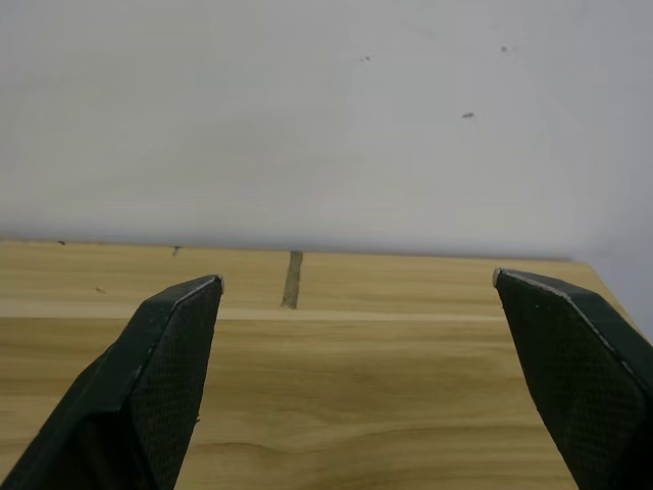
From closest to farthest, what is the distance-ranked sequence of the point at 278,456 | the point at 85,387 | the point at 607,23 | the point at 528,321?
the point at 85,387, the point at 528,321, the point at 278,456, the point at 607,23

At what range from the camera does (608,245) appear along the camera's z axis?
0.32 metres

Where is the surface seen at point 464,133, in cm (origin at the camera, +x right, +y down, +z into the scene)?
(8.2, -6.5, 23.5)

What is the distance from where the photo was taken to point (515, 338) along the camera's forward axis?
0.09m

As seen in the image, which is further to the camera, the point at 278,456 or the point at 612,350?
the point at 278,456

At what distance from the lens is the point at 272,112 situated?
214mm

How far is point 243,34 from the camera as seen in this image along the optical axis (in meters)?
0.19

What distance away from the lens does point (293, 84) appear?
205mm

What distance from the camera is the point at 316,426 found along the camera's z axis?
0.16 m

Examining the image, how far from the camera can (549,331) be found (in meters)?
0.08

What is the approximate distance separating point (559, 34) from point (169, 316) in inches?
9.14

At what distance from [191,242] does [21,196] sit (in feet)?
0.32

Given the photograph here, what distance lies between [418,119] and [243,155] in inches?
4.01

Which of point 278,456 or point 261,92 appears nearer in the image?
point 278,456

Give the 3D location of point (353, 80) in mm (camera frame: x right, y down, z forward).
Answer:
(14, -85, 207)

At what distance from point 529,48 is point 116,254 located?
0.26m

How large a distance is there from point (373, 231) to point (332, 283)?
5.7 cm

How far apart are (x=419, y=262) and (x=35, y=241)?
0.24 metres

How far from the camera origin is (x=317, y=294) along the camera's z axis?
0.23 m

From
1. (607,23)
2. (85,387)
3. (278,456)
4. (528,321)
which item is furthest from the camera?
(607,23)

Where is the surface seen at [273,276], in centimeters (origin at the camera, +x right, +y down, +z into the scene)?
(-3.1, 1.9, 23.8)

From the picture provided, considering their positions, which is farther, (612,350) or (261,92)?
(261,92)

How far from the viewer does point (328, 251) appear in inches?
11.31
